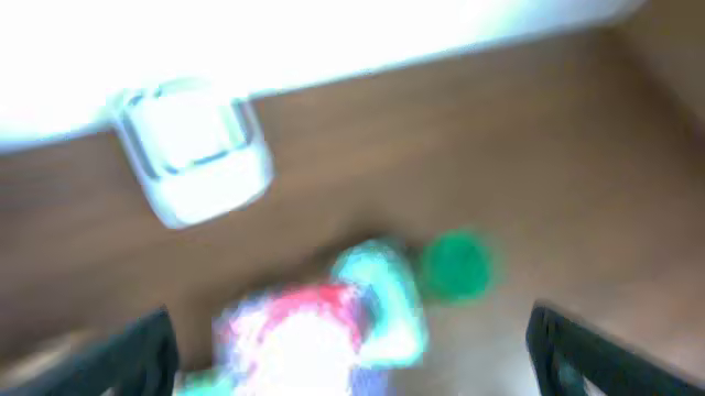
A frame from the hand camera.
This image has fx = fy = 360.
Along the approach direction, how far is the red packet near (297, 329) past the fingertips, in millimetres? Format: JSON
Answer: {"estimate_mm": 153}
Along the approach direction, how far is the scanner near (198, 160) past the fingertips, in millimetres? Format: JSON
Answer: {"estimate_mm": 254}
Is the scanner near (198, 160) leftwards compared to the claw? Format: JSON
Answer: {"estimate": true}
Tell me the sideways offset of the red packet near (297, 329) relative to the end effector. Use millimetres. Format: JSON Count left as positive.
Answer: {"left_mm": 47}
